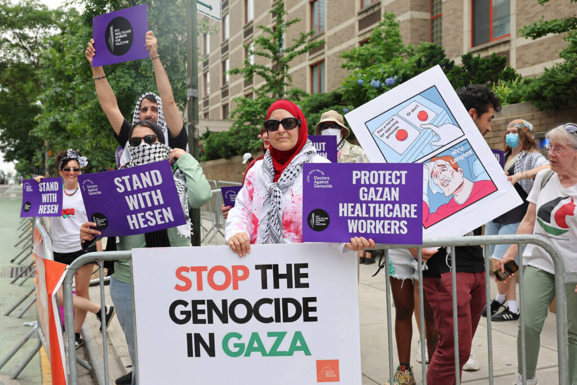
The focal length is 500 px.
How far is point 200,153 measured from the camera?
28484 millimetres

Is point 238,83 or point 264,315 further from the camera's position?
point 238,83

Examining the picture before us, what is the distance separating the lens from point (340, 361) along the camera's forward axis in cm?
260

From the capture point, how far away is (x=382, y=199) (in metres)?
2.52

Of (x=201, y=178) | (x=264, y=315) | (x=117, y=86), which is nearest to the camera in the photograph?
(x=264, y=315)

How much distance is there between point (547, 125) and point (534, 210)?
5.48 m

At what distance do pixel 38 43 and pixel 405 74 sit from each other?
32982 mm

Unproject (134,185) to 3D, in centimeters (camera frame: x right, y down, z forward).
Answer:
(-92, -4, 301)

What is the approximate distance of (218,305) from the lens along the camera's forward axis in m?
2.66

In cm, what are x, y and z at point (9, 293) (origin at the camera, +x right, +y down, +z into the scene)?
(-453, 164, 813)

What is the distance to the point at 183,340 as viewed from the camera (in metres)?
2.66

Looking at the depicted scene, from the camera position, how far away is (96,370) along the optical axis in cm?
472

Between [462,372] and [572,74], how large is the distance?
223 inches

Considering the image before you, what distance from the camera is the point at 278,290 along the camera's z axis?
8.69 feet

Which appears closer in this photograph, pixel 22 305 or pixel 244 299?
pixel 244 299

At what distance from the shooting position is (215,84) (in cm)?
4141

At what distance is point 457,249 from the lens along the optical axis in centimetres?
317

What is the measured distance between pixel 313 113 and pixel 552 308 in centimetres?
1583

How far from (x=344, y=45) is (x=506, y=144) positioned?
58.6 ft

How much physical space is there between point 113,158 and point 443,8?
1272 cm

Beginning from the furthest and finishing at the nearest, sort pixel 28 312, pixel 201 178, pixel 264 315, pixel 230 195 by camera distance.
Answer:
pixel 28 312, pixel 230 195, pixel 201 178, pixel 264 315

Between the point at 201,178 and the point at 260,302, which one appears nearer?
the point at 260,302

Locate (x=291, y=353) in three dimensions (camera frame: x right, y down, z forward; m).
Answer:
(0.01, 0.84, 2.62)
